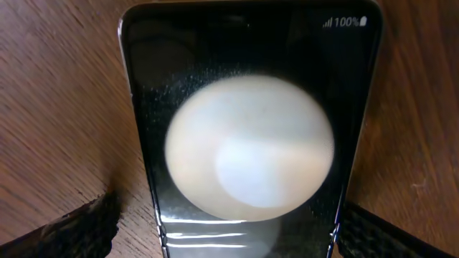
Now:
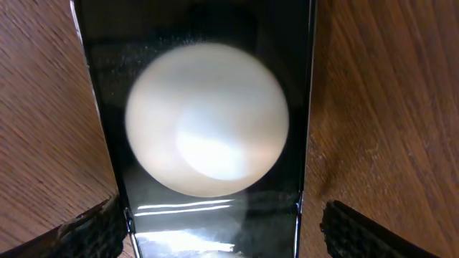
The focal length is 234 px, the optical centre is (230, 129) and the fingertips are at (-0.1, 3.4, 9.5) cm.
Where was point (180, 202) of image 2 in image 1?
[211, 223]
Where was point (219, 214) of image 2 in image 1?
[250, 237]
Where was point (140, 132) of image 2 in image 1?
[179, 155]
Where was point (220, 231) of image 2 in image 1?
[249, 252]
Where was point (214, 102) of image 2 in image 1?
[257, 134]
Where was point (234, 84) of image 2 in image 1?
[280, 117]
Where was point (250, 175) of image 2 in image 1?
[285, 205]
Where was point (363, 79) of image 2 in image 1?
[419, 112]
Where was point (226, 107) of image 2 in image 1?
[270, 139]
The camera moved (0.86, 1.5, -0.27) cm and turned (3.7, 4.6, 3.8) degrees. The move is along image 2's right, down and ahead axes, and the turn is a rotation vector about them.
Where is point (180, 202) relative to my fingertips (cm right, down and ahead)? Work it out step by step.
Same point in image 1: (211, 223)
Lens distortion: small
Corrected for the turn = (211, 223) rotated by (-3.7, -4.6, -3.8) degrees = (198, 244)
Parallax in y = 244 - 202 = 42 px
Pixels from centre = 244 - 129 = 115 px
Depth = (focal length * move down - pixels from centre * move ahead) / parallax = (234 * 1.5 - 115 * (-0.27)) / 42 = (351 - (-31.05)) / 42 = 382.05 / 42 = 9.1 cm
Right of the camera = (x - centre x) * depth / focal length = (180 - 230) * 9.1 / 234 = -1.9 cm
Down from the camera = (y - centre y) * depth / focal length = (202 - 129) * 9.1 / 234 = 2.8 cm
From the fingertips = (right, down, depth) - fingertips = (-1.9, 2.8, 9.1) - (-0.1, 3.4, 9.5) = (-1.8, -0.6, -0.4) cm
Between the fingers? yes
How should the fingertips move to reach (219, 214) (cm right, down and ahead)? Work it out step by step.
Same point in image 1: (250, 237)
Lens distortion: small
Corrected for the turn = (250, 237) rotated by (-3.7, -4.6, -3.8) degrees = (239, 254)
Parallax in y = 254 - 214 = 40 px
Pixels from centre = 254 - 129 = 125 px
Depth = (focal length * move down - pixels from centre * move ahead) / parallax = (234 * 1.5 - 125 * (-0.27)) / 40 = (351 - (-33.75)) / 40 = 384.75 / 40 = 9.6 cm
Right of the camera = (x - centre x) * depth / focal length = (219 - 230) * 9.6 / 234 = -0.5 cm
Down from the camera = (y - centre y) * depth / focal length = (214 - 129) * 9.6 / 234 = 3.5 cm
From the fingertips = (right, down, depth) - fingertips = (-0.5, 3.5, 9.6) - (-0.1, 3.4, 9.5) = (-0.4, 0.1, 0.1) cm
Between the fingers? yes
